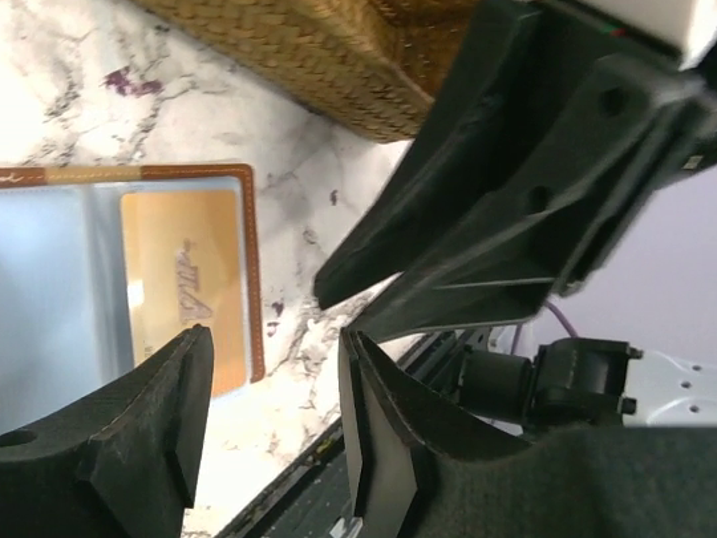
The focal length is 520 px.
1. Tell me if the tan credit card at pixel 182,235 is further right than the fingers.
no
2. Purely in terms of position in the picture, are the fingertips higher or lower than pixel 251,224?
The fingertips are lower in the picture.
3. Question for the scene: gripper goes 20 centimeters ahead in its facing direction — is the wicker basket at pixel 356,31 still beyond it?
no
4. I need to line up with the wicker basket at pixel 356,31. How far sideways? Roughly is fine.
The left/right gap between the gripper fingers and the wicker basket at pixel 356,31 measures 3 centimeters right.
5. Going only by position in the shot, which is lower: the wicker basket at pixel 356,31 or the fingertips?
In the shot, the fingertips appear lower than the wicker basket at pixel 356,31.
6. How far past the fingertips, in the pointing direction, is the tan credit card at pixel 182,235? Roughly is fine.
The along-axis distance from the fingertips to the tan credit card at pixel 182,235 works out to 6 centimeters.
